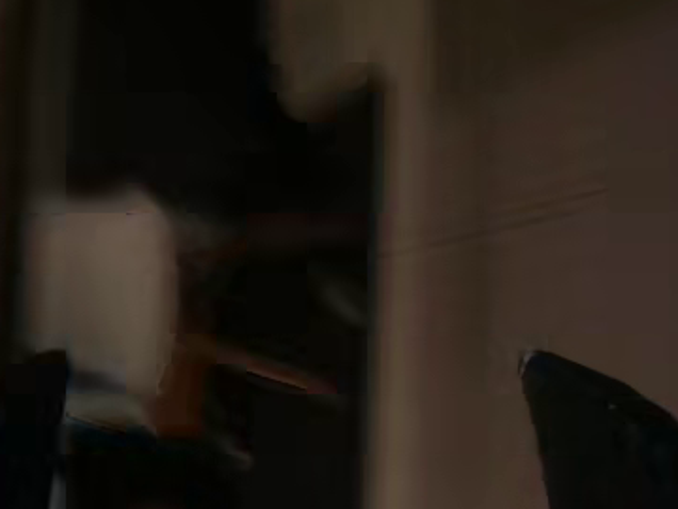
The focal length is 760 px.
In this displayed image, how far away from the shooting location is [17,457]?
0.08m

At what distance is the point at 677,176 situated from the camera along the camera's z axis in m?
0.89

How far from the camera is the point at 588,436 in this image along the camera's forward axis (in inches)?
3.79

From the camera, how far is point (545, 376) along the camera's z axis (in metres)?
0.11

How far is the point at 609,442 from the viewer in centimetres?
9.2

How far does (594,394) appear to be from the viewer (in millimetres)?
98

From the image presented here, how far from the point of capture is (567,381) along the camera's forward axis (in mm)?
104

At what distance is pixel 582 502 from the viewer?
0.10 m

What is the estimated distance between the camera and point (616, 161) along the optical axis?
3.125 ft
